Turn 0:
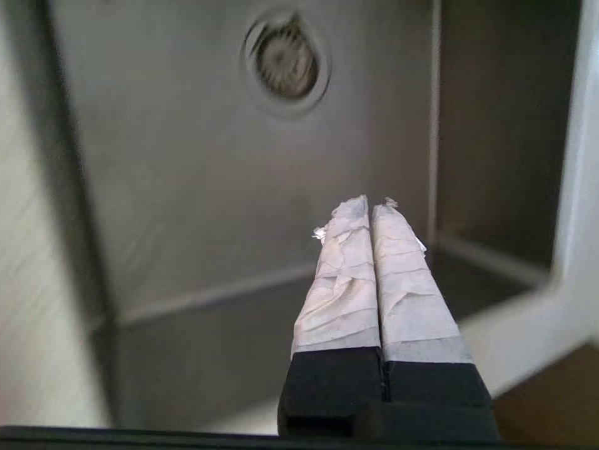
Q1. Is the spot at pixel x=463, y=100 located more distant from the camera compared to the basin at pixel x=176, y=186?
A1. yep

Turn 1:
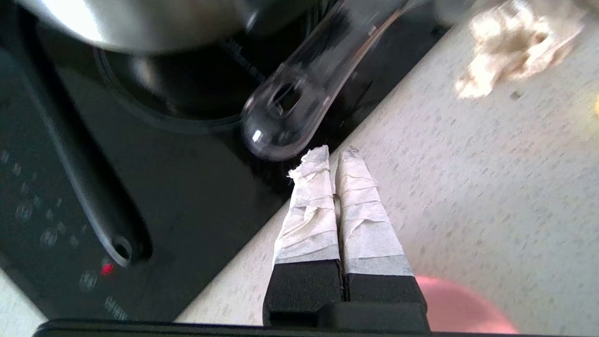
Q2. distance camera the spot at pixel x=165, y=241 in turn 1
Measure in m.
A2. 0.240

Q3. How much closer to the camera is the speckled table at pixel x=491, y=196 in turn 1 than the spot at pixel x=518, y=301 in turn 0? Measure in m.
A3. 0.218

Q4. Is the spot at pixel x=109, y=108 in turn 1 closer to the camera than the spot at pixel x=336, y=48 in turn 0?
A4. yep

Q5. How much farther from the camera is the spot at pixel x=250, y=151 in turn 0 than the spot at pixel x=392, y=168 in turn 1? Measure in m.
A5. 0.228

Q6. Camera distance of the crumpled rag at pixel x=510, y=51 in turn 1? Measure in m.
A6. 0.241

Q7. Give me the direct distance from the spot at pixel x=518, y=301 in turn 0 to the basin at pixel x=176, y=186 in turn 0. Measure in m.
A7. 0.412

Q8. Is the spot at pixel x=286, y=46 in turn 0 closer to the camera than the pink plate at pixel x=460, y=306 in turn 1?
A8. nope

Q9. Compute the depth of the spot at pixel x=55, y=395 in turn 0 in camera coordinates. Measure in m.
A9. 0.232

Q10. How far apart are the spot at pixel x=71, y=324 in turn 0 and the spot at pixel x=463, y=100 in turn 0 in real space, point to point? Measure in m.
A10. 0.517

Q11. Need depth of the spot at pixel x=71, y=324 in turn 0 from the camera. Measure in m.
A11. 0.233

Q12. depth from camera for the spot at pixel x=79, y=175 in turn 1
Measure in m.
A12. 0.232

